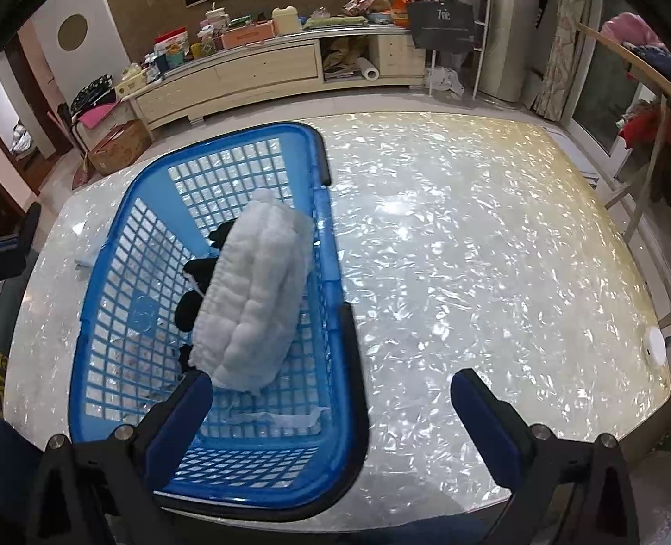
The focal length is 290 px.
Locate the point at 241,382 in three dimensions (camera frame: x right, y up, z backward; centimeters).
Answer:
(-7.6, -8.7, -20.6)

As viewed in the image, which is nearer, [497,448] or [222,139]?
[497,448]

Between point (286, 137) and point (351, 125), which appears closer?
point (286, 137)

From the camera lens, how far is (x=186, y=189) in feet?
0.806

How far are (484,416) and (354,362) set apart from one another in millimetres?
60

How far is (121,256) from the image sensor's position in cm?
18.5

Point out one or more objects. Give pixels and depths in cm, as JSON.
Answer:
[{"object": "white quilted towel", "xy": [252, 298], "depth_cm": 20.6}, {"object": "thin strip", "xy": [280, 419], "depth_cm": 21.8}, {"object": "blue basket", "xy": [327, 235], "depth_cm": 15.3}]

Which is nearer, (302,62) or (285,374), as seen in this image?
(285,374)

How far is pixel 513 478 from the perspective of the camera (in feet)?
0.161

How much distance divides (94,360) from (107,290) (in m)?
0.056

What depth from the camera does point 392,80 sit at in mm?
1351

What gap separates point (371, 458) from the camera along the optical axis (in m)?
0.198

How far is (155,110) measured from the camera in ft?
4.061

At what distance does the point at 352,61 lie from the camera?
4.536 ft

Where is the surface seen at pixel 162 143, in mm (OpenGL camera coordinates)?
(-1037, 796, -1354)

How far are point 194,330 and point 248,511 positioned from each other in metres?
0.140

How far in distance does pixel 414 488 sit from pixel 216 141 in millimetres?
344

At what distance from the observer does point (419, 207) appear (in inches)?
13.22
